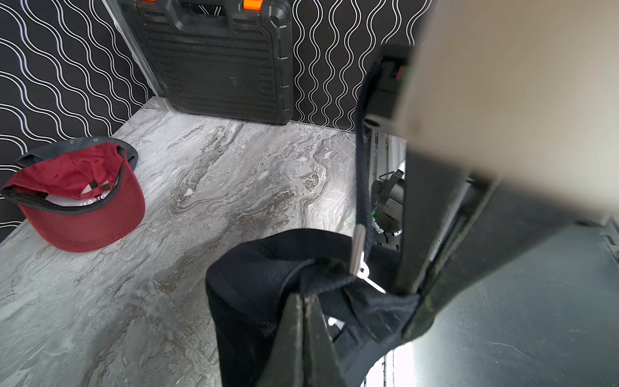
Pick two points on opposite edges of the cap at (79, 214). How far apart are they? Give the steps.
Physical span: about 21.7 cm
Edge pixels: (56, 156), (94, 249)
Span in pixels = sqrt((94 - 56)^2 + (249 - 156)^2) = 100 px
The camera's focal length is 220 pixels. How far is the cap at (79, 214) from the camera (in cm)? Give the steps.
Depth = focal length * physical span / span in pixels = 220 * 21.7 / 100 = 47.7 cm
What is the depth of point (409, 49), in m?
0.096
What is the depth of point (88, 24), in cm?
53.6
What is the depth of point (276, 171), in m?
0.545
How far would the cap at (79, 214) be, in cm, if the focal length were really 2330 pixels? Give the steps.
Depth = focal length * physical span / span in pixels = 2330 * 21.7 / 100 = 505.6 cm
